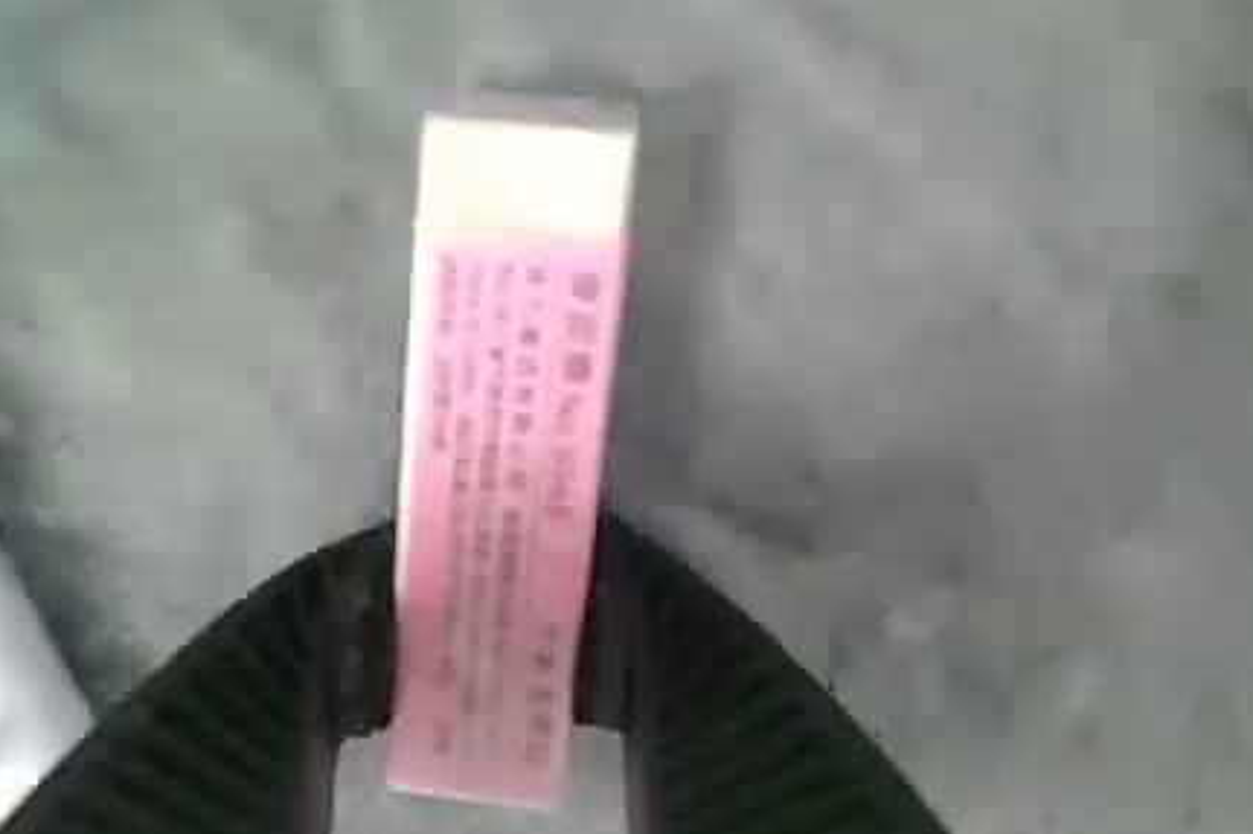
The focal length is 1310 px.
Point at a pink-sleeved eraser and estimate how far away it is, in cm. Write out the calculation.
Position in the image: (513, 326)
Edge pixels: (403, 442), (603, 458)
Size in pixels = √((603 - 403)² + (458 - 442)²) = 201 px
Actual size ≈ 1.6 cm
Depth = focal length · actual size / size in pixels = 1310 · 1.6 / 201 = 10.4 cm
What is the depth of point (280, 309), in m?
0.113
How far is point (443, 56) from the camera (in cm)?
10.5
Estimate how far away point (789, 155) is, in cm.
10.8
